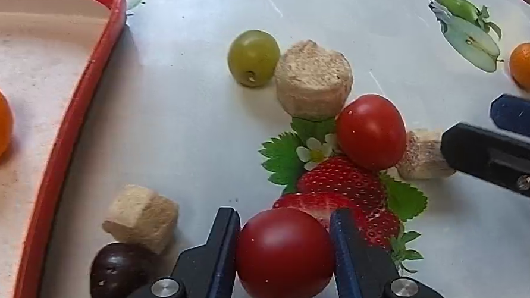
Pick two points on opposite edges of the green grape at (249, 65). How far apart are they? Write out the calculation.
Physical span ≈ 2.8 cm
Edge pixels: (242, 86), (262, 30)
Span in pixels = √((262 − 242)² + (86 − 30)²) = 59 px
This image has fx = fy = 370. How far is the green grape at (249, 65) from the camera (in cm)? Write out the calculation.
Distance from the camera = focal length × physical span / span in pixels = 370 × 2.8 / 59 = 17.6 cm
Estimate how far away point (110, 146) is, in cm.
14.9
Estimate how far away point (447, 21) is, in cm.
25.6
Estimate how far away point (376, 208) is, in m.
0.16
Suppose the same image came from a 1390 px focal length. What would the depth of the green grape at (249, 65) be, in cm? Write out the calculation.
Distance from the camera = focal length × physical span / span in pixels = 1390 × 2.8 / 59 = 66.0 cm
